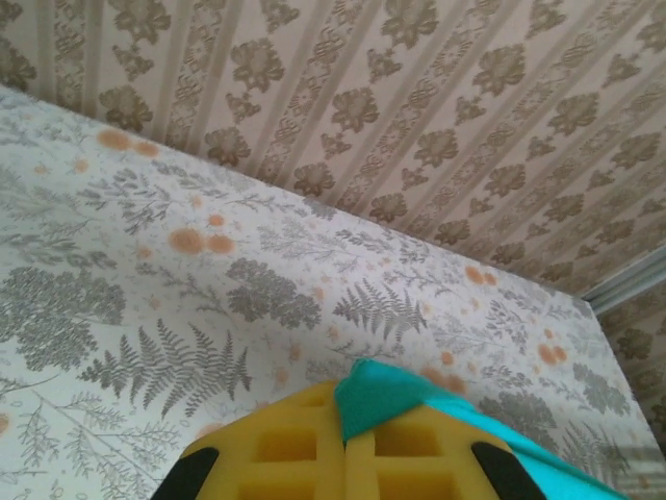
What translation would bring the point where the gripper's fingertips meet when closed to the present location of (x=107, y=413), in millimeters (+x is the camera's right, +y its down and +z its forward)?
(-202, 108, 258)

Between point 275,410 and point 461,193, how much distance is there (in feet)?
2.143

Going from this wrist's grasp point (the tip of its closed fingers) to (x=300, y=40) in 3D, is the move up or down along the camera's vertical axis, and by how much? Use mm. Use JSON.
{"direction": "up", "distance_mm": 289}

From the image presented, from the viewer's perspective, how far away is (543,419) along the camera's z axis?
59.8 centimetres

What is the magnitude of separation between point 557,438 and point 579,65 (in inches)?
20.41

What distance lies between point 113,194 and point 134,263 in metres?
0.102

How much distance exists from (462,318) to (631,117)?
37.9 cm

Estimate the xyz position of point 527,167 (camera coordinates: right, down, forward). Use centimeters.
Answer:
(30.2, -13.2, 63.9)

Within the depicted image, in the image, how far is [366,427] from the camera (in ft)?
0.229

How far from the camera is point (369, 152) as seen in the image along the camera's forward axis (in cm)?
61.3

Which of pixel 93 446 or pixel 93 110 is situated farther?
pixel 93 110

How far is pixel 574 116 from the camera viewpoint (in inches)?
22.54

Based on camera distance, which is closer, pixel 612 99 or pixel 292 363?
pixel 292 363

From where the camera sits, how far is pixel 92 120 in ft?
1.766

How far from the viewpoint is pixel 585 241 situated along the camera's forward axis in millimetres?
779

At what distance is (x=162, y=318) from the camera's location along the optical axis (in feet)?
1.393

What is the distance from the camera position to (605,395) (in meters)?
0.705

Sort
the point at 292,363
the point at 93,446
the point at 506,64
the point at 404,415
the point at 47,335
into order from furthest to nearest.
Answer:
the point at 506,64, the point at 292,363, the point at 47,335, the point at 93,446, the point at 404,415

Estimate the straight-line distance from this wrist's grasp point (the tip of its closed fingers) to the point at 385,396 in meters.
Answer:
0.016

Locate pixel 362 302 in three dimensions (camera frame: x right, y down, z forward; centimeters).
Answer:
(3.7, 7.3, 57.0)

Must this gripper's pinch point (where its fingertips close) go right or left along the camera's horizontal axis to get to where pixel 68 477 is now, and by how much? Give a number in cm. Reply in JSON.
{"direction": "left", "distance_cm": 21.2}

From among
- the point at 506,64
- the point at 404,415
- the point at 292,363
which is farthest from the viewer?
the point at 506,64

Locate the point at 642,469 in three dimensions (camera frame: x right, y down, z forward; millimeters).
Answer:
(483, 345, 635)

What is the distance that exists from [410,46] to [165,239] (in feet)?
1.241

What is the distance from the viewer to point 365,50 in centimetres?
49.9

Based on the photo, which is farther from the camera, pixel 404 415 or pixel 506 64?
pixel 506 64

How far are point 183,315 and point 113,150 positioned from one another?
253 millimetres
